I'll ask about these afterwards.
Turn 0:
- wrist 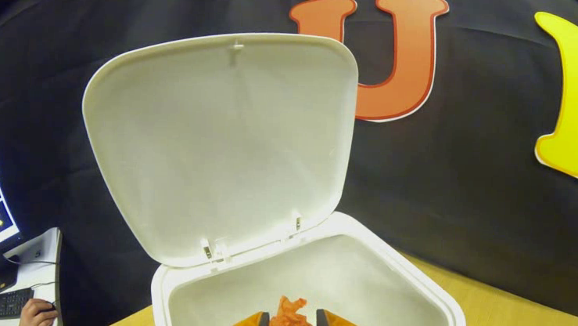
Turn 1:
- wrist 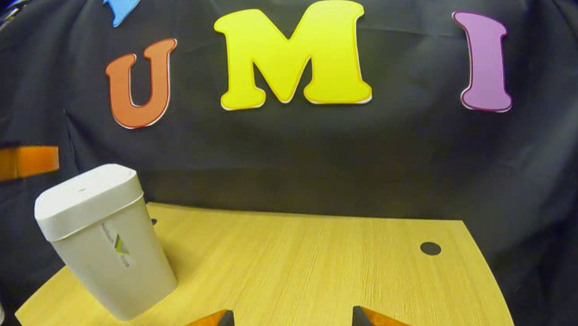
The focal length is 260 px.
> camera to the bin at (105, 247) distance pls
~29.9 cm
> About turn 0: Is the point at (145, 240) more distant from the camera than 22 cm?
no
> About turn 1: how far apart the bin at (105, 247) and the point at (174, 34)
~63.1 cm
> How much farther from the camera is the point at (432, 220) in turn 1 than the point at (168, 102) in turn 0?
44.0 cm
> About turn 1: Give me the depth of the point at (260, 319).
~33.8 cm
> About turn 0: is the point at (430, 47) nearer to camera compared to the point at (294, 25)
yes
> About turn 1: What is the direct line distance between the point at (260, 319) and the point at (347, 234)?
~31.8 cm
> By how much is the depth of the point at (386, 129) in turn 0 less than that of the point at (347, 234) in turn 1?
15.8 cm
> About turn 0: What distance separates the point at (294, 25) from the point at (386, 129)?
~32.8 cm
